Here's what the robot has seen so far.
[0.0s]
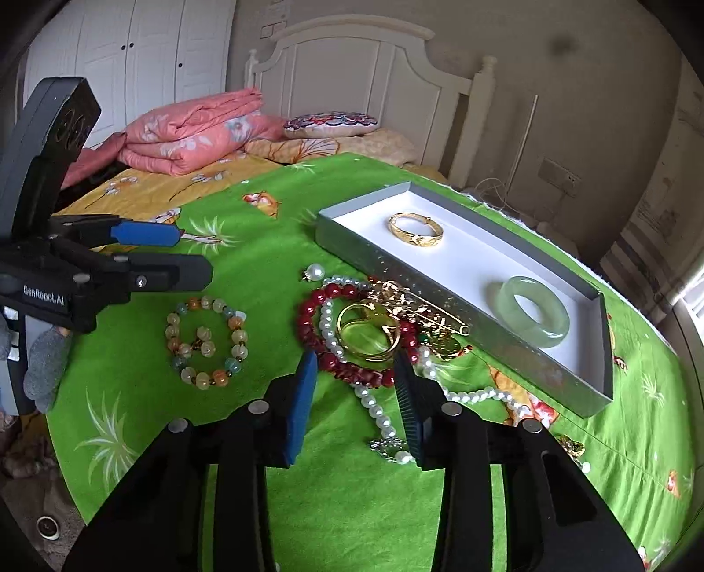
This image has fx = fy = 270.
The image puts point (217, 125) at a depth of 81 centimeters.
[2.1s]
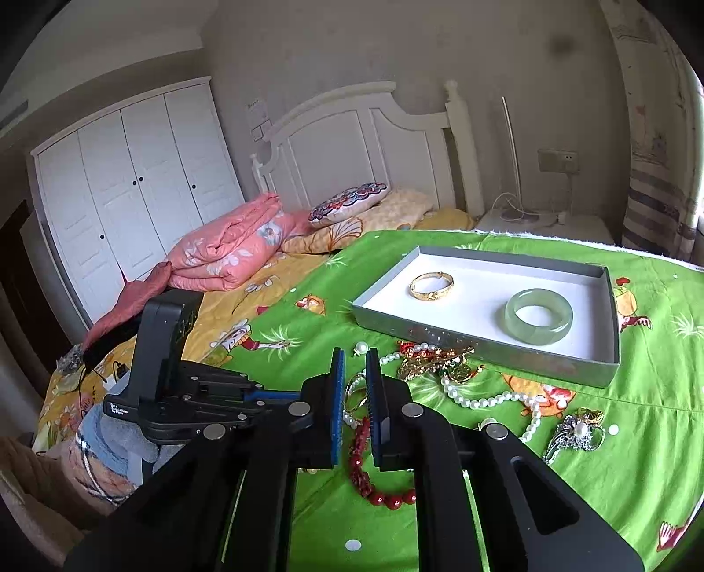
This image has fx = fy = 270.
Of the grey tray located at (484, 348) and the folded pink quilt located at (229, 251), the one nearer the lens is the grey tray.
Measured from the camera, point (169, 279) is 118 centimeters away.
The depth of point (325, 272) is 49 centimeters.
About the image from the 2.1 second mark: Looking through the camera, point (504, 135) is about 82 centimeters away.
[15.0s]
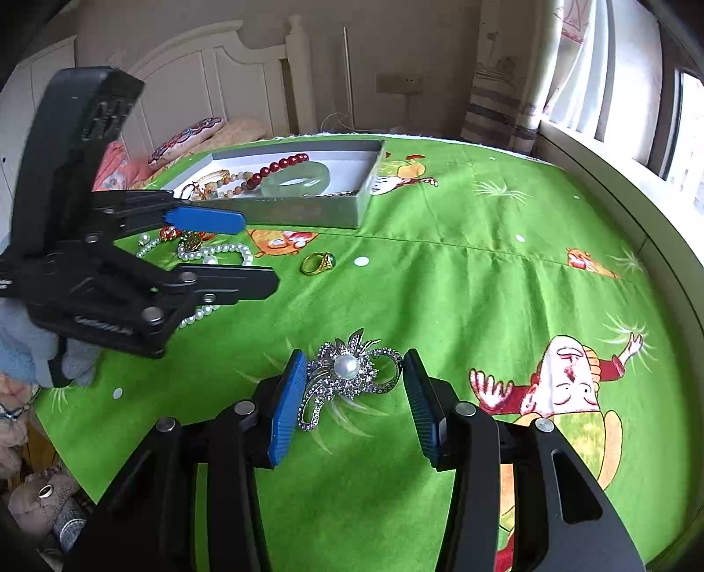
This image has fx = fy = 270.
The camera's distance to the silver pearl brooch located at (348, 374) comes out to 12 centimeters.
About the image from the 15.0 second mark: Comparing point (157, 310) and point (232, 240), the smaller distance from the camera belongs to point (157, 310).
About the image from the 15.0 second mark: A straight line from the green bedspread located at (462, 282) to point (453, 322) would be 4 centimeters long.
